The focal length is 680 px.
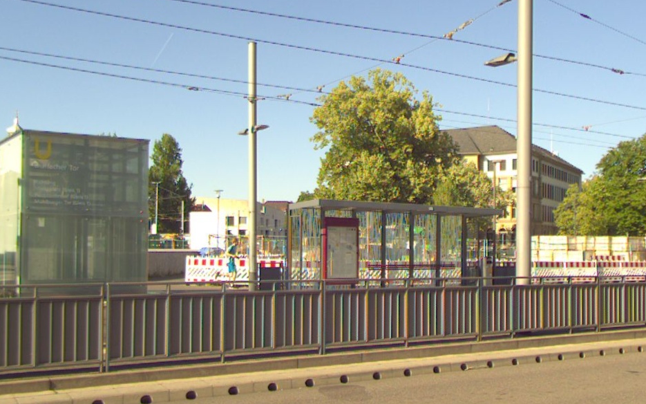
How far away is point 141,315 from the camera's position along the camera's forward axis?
7.81 metres

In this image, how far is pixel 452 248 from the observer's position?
29203 millimetres

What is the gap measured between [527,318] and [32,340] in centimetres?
762

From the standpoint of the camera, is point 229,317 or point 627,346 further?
point 627,346

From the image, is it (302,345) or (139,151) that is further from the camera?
(139,151)

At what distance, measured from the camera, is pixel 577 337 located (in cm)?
1139

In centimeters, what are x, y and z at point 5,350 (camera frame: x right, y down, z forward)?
(-330, 148, 696)

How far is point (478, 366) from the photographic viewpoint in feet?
30.8

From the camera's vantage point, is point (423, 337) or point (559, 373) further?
point (423, 337)

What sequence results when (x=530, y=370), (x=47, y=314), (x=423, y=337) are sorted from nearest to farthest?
1. (x=47, y=314)
2. (x=530, y=370)
3. (x=423, y=337)

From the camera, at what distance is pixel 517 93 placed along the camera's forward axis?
1142 centimetres

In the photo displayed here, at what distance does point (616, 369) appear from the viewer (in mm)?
8971

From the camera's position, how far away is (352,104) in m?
74.9

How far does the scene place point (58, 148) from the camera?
17704 millimetres

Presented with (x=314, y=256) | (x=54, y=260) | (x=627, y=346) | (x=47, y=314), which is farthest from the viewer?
(x=314, y=256)

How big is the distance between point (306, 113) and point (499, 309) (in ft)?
214

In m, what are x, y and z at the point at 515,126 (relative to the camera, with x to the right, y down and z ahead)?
(3.19, -1.19, 11.38)

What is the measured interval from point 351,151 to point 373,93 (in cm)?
756

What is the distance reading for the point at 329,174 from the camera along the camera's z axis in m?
76.0

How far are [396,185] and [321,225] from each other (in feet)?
168

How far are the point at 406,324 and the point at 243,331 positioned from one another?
8.56 feet

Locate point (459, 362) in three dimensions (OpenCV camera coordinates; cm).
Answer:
(192, 217, 952)

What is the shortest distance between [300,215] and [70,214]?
6.89 metres
